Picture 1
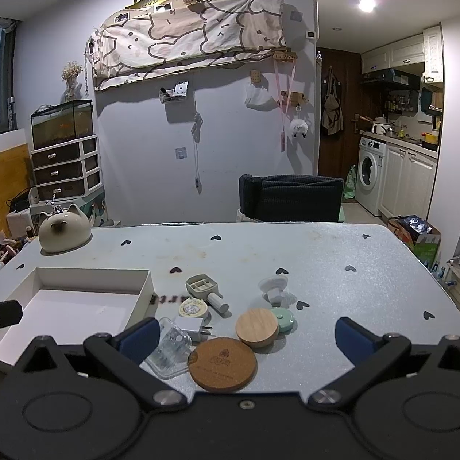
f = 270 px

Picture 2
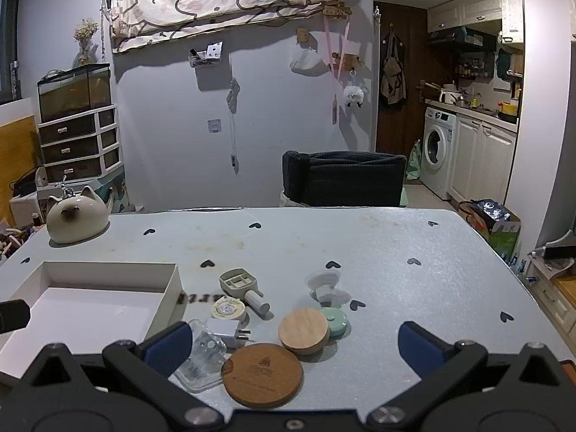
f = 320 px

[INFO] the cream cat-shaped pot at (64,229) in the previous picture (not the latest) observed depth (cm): 63.9
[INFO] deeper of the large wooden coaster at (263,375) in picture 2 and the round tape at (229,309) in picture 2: round tape
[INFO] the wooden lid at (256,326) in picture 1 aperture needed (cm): 6.6
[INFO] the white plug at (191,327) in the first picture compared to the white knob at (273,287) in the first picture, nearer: white plug
